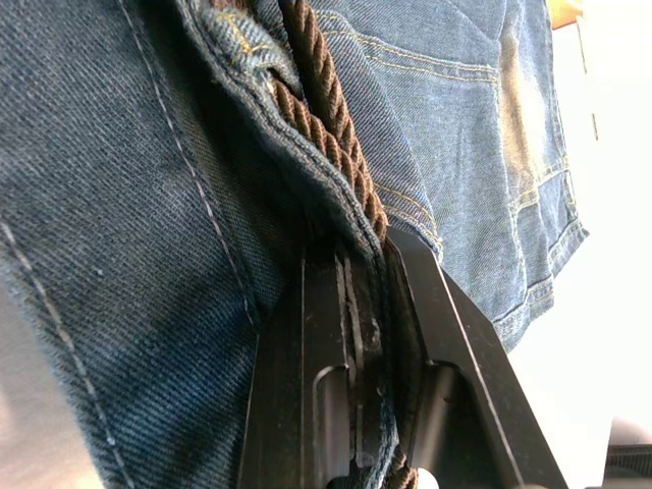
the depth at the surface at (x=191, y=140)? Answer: ~3.2in
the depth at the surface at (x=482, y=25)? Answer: ~8.0in
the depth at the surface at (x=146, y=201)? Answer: ~3.0in
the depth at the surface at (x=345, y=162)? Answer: ~3.1in
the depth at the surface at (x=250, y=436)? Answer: ~2.1in
